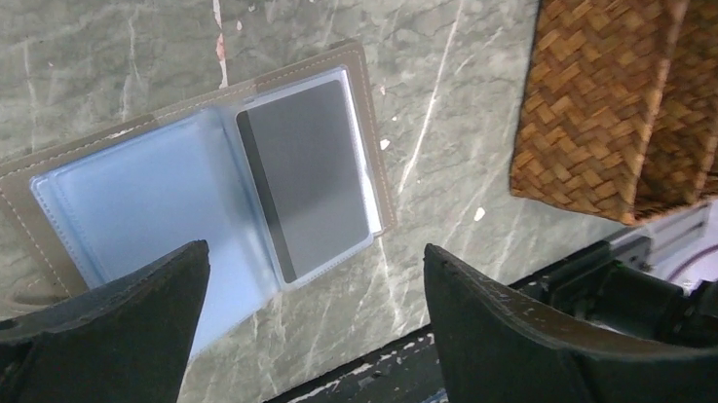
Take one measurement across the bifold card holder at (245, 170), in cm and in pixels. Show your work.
Actual span ≈ 15.8 cm
Edge pixels: (45, 277), (380, 158)
Apparent span = √((380 - 45)² + (277 - 158)²) = 356 px
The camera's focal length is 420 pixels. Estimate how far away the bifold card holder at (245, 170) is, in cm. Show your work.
Depth = focal length · actual span / apparent span = 420 · 15.8 / 356 = 18.6 cm
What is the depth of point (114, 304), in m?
0.089
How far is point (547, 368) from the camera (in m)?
0.063
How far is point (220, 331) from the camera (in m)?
0.191
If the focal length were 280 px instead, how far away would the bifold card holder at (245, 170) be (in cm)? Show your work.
Depth = focal length · actual span / apparent span = 280 · 15.8 / 356 = 12.4 cm
